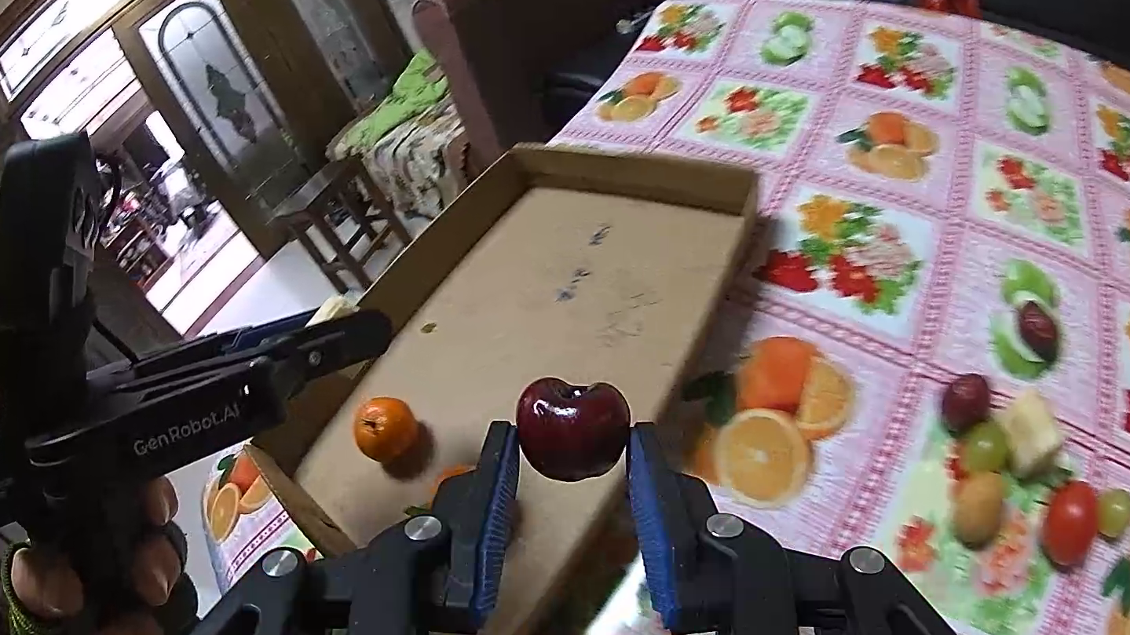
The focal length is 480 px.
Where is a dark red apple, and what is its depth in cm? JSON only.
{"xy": [571, 428], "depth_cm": 11.6}
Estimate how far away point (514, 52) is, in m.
1.254
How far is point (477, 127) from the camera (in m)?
1.391
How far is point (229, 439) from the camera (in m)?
0.104
